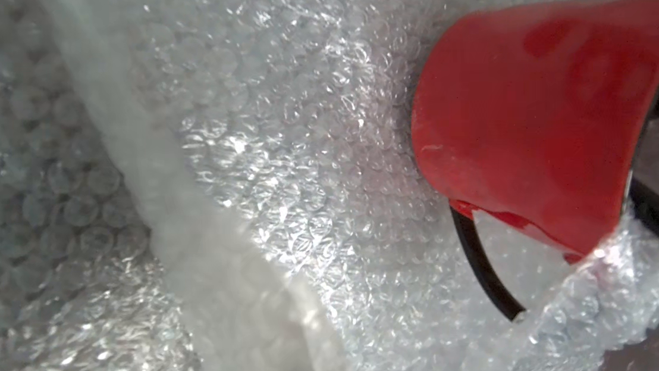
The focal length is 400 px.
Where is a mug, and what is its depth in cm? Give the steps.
Pixel: (537, 89)
Edges: (421, 73), (631, 162)
Size in pixels = √((631 - 421)² + (162 - 73)²) = 228 px
Real size ≈ 7.9 cm
Depth = focal length × real size / size in pixels = 400 × 7.9 / 228 = 13.9 cm
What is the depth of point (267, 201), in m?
0.148
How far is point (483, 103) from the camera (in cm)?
14.1
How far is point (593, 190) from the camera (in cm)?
11.3
